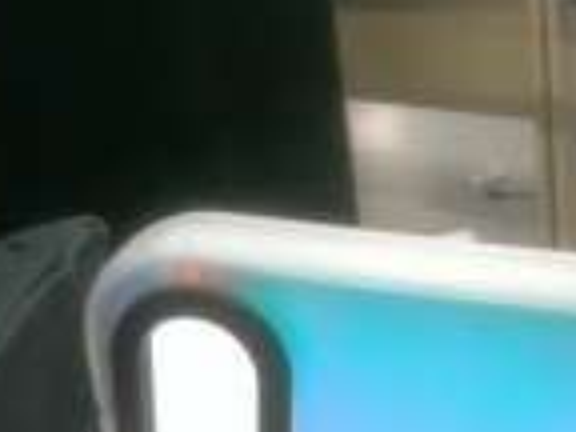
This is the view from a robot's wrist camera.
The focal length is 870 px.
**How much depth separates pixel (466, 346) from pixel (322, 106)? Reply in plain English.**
Roughly 4.7 feet farther from the camera.

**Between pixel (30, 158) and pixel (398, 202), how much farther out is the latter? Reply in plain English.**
3.0 feet behind.

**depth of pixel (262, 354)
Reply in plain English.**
Roughly 0.3 feet.

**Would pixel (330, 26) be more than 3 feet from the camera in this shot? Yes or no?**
Yes

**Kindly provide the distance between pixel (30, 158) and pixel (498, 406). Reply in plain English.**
Close to 4.6 feet.

